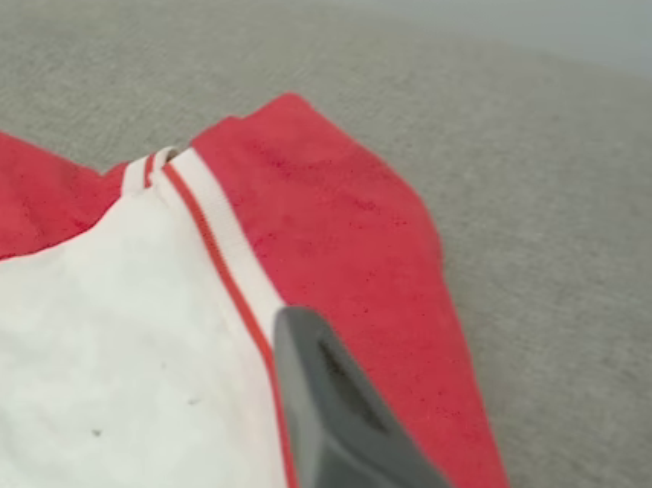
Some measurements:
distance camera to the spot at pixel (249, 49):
0.372 meters
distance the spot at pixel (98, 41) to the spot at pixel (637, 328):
0.264 meters
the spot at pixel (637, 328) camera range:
0.262 meters
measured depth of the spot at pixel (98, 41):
0.365 meters
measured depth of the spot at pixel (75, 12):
0.391 meters
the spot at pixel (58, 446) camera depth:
0.181 meters
